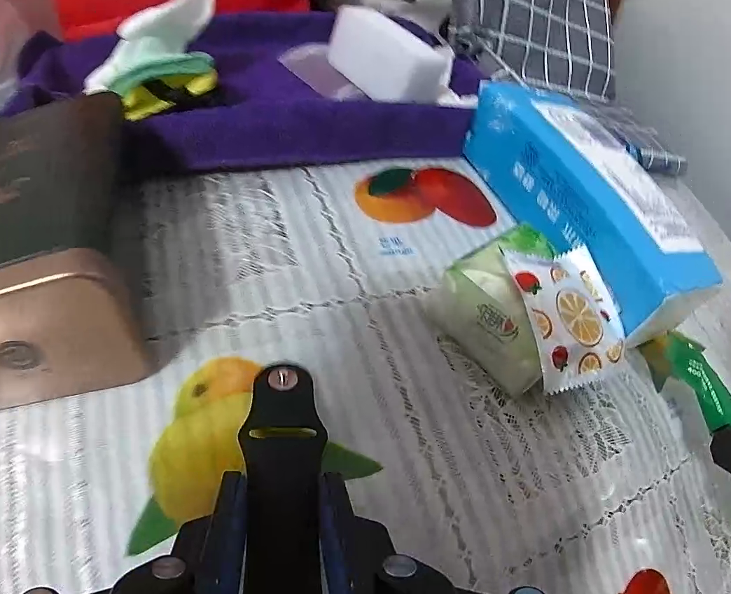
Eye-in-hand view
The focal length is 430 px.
> Need to know how much deeper the purple towel at (x=260, y=120) is than the fruit-print sachet at (x=567, y=323). In cm, please. Round it. Answer in a sentence.
The purple towel at (x=260, y=120) sits deeper in the scene than the fruit-print sachet at (x=567, y=323), by 4 cm.
> Answer this for the image: the point at (x=634, y=221) closer to the camera than the dark box at (x=22, y=217)? Yes or no?
No.
> Report the depth value at the point at (x=426, y=93). In cm, please. Round it. Answer in a sentence.
Seen from the camera, the point at (x=426, y=93) lies at a depth of 26 cm.
